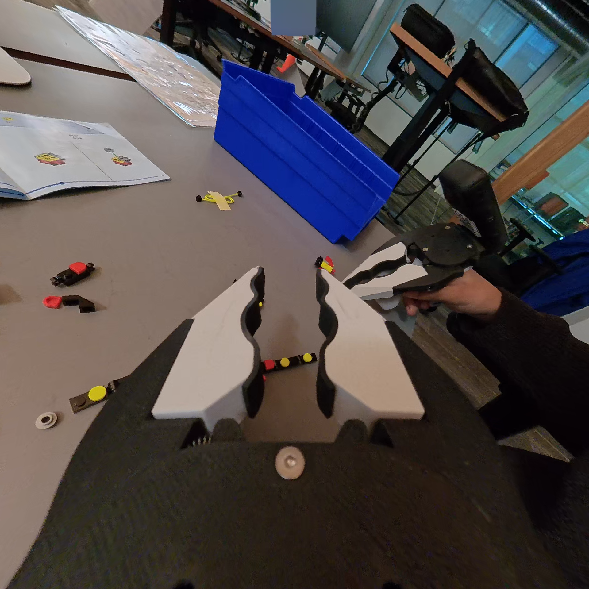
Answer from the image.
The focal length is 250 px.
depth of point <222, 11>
Approx. 1.740 m
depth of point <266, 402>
Approx. 0.193 m
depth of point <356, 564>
Approx. 0.038 m
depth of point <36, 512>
Approx. 0.112 m
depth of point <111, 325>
Approx. 0.171 m
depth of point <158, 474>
Approx. 0.048 m
